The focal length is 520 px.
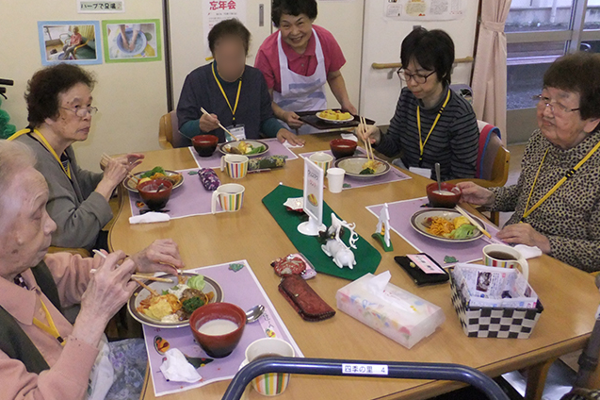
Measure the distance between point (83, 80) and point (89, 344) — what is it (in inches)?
49.5

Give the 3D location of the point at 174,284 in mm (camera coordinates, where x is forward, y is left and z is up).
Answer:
(1434, 349, -234)

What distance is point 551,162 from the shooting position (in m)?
1.92

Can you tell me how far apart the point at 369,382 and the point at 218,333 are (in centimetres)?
36

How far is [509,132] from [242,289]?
189 inches

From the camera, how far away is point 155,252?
1507 millimetres

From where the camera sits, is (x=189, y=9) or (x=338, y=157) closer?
(x=338, y=157)

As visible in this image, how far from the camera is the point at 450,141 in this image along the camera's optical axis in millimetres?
2502

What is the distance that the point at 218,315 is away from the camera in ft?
4.12

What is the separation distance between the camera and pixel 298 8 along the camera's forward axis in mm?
2963

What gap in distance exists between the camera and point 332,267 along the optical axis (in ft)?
5.08

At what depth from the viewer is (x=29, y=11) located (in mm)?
3414

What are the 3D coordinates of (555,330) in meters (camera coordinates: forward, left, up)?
(1.31, -0.62, -0.32)

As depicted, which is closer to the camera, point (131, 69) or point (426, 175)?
point (426, 175)

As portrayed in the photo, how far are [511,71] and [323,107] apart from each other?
3154 mm

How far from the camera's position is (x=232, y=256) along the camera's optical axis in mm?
1609

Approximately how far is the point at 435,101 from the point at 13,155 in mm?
1927

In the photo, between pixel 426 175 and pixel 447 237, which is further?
pixel 426 175

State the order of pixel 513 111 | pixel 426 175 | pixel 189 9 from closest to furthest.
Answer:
pixel 426 175 → pixel 189 9 → pixel 513 111

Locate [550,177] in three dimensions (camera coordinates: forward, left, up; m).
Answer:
(1.88, -0.89, 0.08)

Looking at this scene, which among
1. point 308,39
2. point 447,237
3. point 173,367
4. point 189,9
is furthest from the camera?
point 189,9

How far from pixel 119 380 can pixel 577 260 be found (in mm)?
1433

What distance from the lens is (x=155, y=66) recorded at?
3848 millimetres
